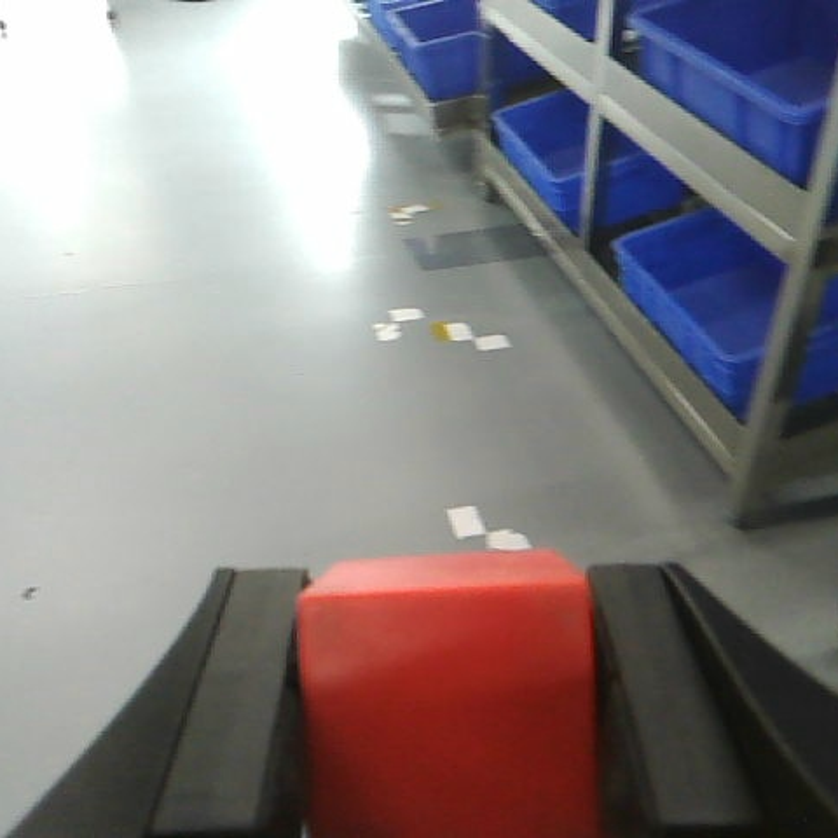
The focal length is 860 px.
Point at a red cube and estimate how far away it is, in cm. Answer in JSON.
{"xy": [449, 664], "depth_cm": 9.8}
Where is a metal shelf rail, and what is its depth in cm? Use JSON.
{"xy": [763, 454], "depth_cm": 136.4}
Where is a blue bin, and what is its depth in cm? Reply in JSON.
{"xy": [697, 274], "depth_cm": 176.0}
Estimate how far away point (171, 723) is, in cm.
8.3
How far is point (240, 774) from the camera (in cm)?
7.7
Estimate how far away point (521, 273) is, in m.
2.135
